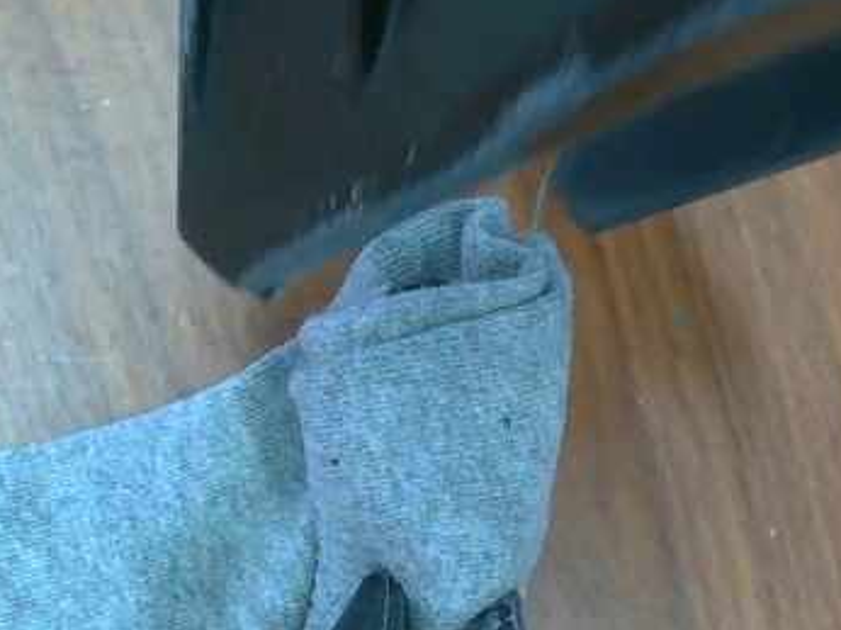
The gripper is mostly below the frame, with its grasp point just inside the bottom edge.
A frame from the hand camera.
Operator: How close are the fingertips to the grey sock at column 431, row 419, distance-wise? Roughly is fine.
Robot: 0.03 m
